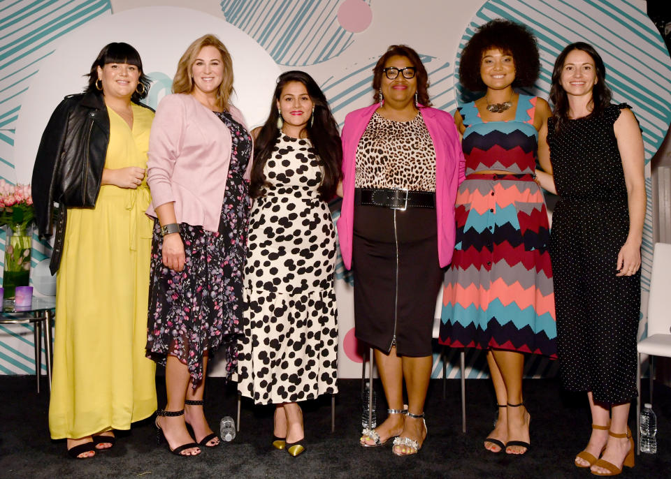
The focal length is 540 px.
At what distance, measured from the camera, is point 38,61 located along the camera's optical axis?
381 cm

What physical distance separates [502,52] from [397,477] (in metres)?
2.11

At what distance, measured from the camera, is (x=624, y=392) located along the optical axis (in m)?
2.47

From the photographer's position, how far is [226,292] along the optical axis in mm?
2609

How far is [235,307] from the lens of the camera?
2643 millimetres

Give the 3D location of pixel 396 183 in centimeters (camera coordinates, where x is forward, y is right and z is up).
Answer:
(268, 30, 28)

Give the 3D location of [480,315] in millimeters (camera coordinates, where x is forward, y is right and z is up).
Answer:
(2707, 726, -383)

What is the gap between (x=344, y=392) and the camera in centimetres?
370

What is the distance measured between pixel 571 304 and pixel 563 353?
0.80 ft

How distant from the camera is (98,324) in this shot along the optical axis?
2.57 metres

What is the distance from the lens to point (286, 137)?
2732 mm

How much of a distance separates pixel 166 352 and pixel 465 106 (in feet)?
6.48

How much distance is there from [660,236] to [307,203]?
2831 millimetres

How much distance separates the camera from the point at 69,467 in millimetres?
2475

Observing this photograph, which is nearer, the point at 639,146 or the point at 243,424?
the point at 639,146

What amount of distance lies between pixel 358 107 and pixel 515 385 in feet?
7.25

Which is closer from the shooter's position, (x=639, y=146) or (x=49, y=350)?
(x=639, y=146)

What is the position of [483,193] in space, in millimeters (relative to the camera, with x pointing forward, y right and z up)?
(2691, 736, 231)

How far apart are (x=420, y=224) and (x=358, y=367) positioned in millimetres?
1673

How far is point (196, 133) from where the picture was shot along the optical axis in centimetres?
252

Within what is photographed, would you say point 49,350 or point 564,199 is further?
point 49,350
